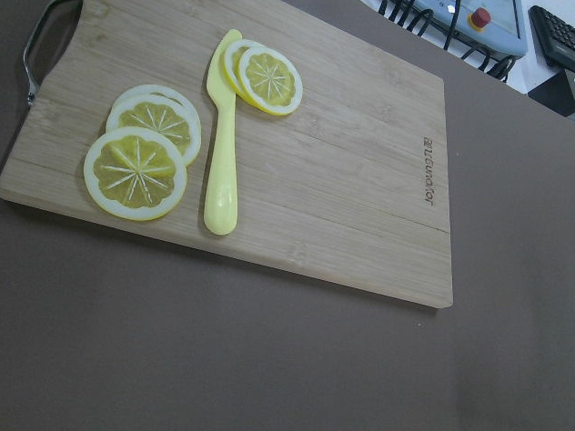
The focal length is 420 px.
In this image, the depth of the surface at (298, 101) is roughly 34 cm.
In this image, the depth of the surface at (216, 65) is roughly 32 cm.
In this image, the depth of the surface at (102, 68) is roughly 28 cm.
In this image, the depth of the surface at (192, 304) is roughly 27 cm.
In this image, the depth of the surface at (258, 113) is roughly 32 cm.
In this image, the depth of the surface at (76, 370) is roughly 23 cm.
